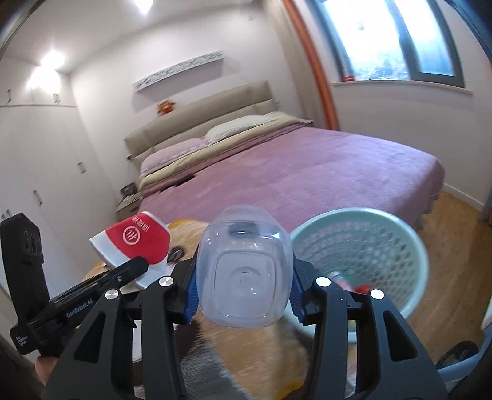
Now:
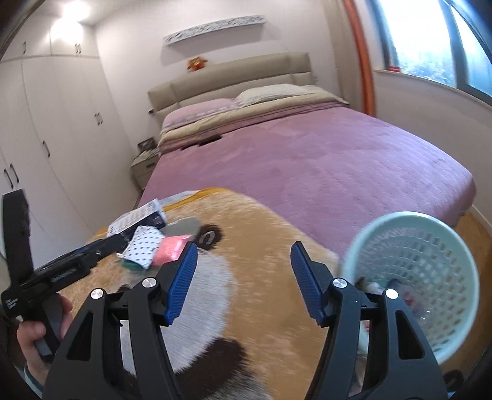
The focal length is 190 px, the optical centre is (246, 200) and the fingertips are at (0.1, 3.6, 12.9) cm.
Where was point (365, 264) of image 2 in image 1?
[315, 260]
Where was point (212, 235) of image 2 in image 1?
[179, 253]
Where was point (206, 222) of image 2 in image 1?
[175, 245]
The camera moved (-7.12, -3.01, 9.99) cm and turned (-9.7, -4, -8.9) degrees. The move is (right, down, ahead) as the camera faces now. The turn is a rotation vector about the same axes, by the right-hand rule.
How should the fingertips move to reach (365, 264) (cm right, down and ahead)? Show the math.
Same point in image 1: (315, 260)
Lens distortion: too large to triangulate
Depth ≈ 27.4 cm
Right of the camera ≈ 21.2 cm
Down from the camera ≈ 11.3 cm
From the fingertips = (right, down, depth) − fingertips = (21.2, 11.3, 27.4) − (0.1, 3.6, 12.9) = (21.1, 7.7, 14.5) cm
Between the fingers? no
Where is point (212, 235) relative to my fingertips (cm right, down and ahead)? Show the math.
Same point in image 1: (179, 253)
Lens distortion: too large to triangulate
Depth ≈ 29.8 cm
Right of the camera ≈ -5.5 cm
Down from the camera ≈ 5.7 cm
From the fingertips = (right, down, depth) − fingertips = (-5.5, 5.7, 29.8) − (0.1, 3.6, 12.9) = (-5.6, 2.1, 16.9) cm
Between the fingers? no
